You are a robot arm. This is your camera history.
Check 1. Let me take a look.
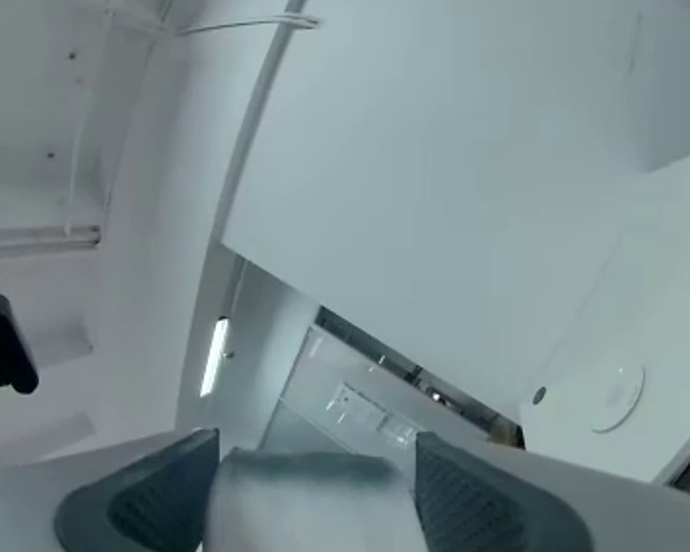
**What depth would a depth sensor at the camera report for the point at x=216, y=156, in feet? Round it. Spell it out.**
Four feet

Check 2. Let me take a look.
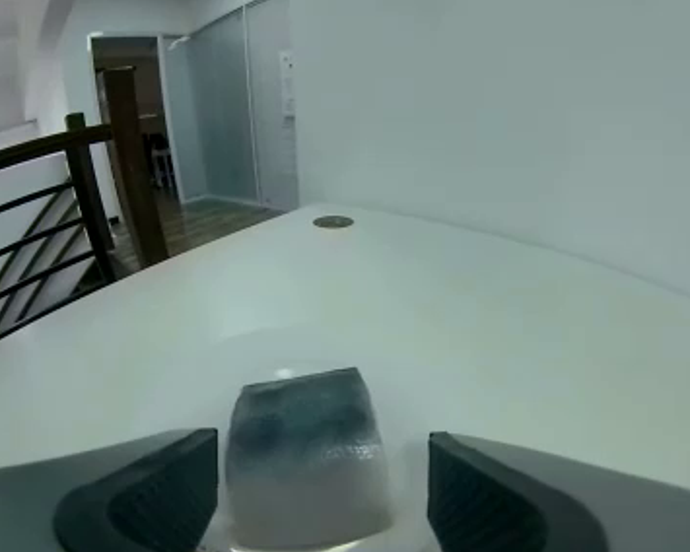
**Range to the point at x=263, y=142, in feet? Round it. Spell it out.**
Eleven feet

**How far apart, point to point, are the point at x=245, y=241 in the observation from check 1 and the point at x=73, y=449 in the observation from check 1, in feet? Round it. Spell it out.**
Thirteen feet

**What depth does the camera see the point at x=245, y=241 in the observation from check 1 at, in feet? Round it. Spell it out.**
Four feet

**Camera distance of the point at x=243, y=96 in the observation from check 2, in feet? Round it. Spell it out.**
Eleven feet

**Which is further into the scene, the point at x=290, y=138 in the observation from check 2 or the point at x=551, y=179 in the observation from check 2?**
The point at x=290, y=138 in the observation from check 2

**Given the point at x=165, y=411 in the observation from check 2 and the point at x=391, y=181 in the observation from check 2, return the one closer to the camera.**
The point at x=165, y=411 in the observation from check 2

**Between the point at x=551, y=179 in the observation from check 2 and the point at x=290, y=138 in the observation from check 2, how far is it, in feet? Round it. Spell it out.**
Eleven feet

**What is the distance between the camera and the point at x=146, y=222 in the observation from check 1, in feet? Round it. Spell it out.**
Five feet

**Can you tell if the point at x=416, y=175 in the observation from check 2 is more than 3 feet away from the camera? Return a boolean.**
False

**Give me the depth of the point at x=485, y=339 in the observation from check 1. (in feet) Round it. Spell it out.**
Three feet

